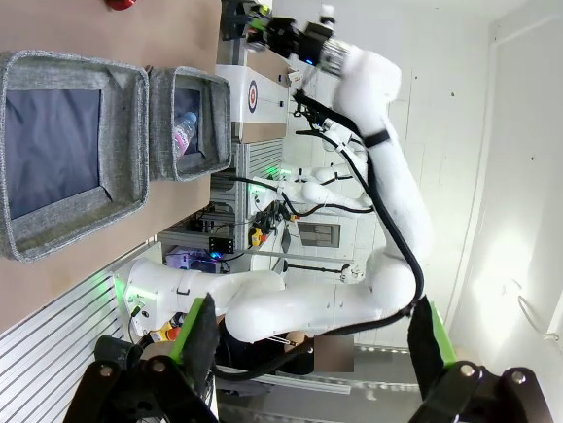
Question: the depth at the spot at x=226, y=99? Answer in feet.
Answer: 2.8 feet

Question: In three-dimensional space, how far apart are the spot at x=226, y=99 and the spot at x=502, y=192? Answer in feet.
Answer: 8.7 feet

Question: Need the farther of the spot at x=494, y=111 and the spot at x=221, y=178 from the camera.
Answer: the spot at x=494, y=111

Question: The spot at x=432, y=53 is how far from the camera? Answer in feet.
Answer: 9.5 feet

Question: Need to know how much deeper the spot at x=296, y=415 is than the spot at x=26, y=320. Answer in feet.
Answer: 7.5 feet

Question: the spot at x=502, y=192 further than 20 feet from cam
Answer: nope

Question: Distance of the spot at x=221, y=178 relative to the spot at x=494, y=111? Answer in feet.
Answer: 8.5 feet

